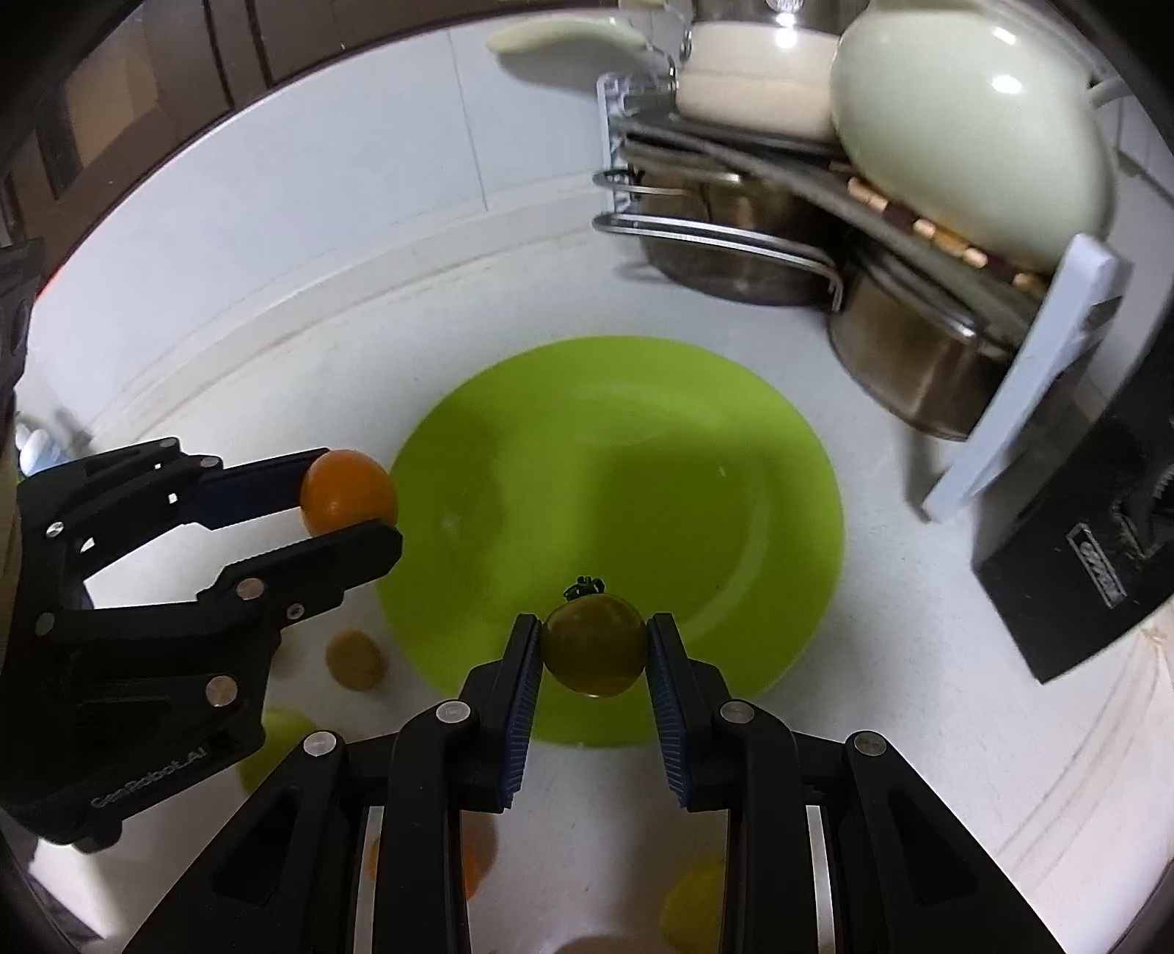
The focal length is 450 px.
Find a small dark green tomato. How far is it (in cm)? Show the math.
Pixel: (593, 644)
Edge pixels: (554, 609), (637, 678)
Span in pixels = √((637 − 554)² + (678 − 609)²) = 108 px
True span ≈ 2.8 cm
Depth = focal length × true span / span in pixels = 450 × 2.8 / 108 = 11.7 cm
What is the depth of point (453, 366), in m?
0.295
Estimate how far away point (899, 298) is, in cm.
18.5
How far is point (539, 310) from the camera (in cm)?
32.4
